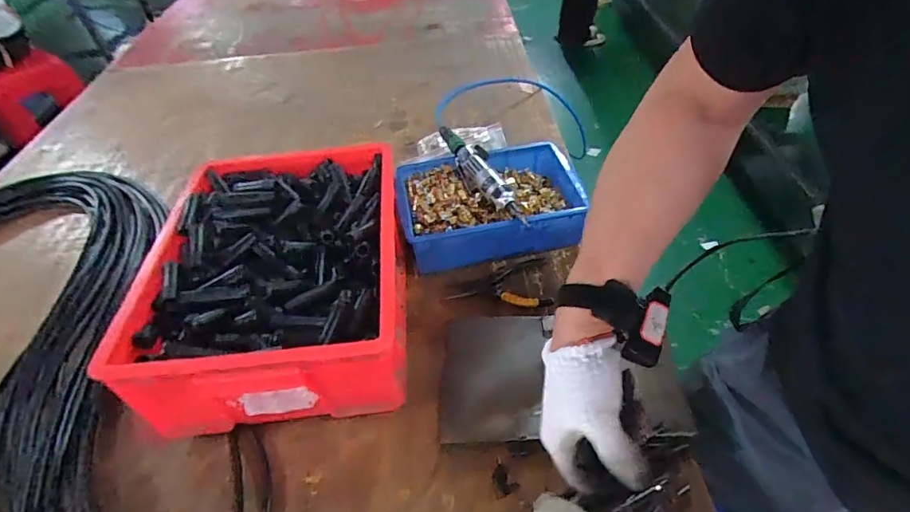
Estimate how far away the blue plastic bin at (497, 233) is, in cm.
82.9
